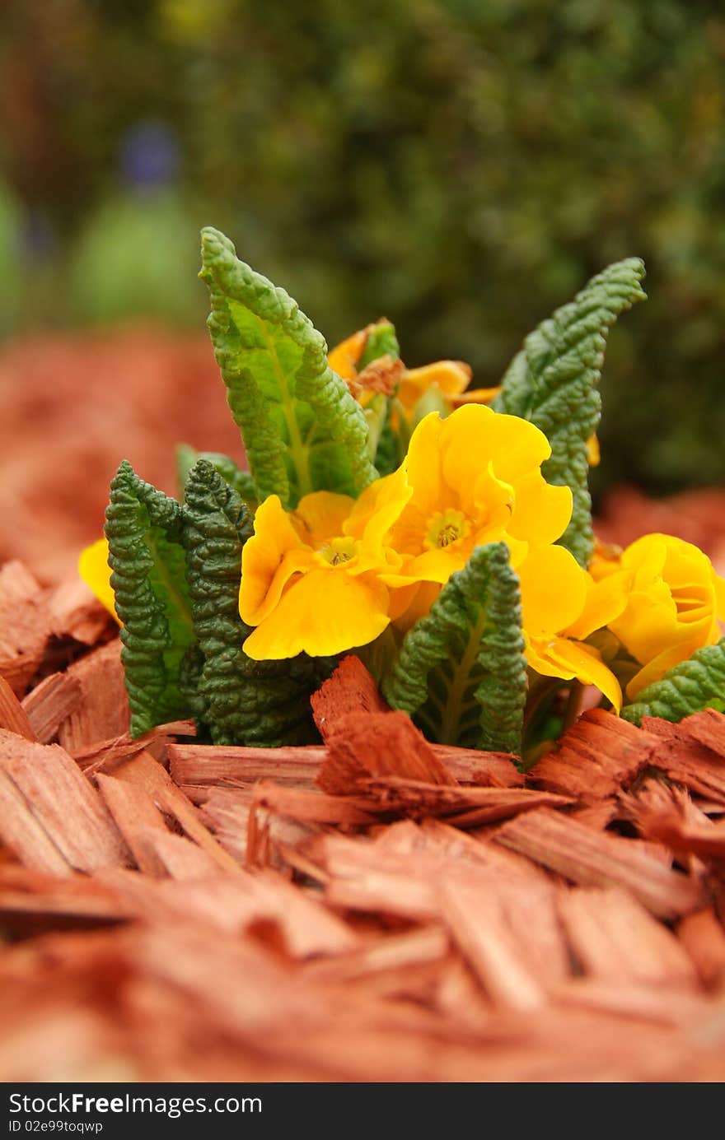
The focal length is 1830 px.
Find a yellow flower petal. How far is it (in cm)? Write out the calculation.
Position in the image: (321, 616)
Edges: (245, 643), (387, 594)
Size in pixels = sqrt((387 - 245)**2 + (643 - 594)**2) = 150 px
True size ~ 3.2 cm
Distance from the camera = focal length * true size / size in pixels = 1830 * 3.2 / 150 = 39.0 cm
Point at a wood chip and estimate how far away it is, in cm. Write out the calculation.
Position in the image: (600, 862)
Edges: (506, 823), (700, 900)
Size in pixels = sqrt((700 - 506)**2 + (900 - 823)**2) = 209 px
True size ~ 4.2 cm
Distance from the camera = focal length * true size / size in pixels = 1830 * 4.2 / 209 = 36.8 cm
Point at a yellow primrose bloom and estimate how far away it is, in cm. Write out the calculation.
Position in the image: (321, 571)
Edges: (254, 658), (403, 471)
Size in pixels = sqrt((403 - 254)**2 + (658 - 471)**2) = 239 px
True size ~ 5.1 cm
Distance from the camera = focal length * true size / size in pixels = 1830 * 5.1 / 239 = 39.1 cm
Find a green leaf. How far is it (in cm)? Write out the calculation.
Position in the image: (570, 385)
Edges: (561, 542), (592, 278)
Size in pixels = sqrt((592 - 561)**2 + (542 - 278)**2) = 266 px
True size ~ 6.2 cm
Distance from the camera = focal length * true size / size in pixels = 1830 * 6.2 / 266 = 42.7 cm
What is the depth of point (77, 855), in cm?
36.9
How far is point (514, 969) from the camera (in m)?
0.33
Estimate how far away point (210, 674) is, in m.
0.40
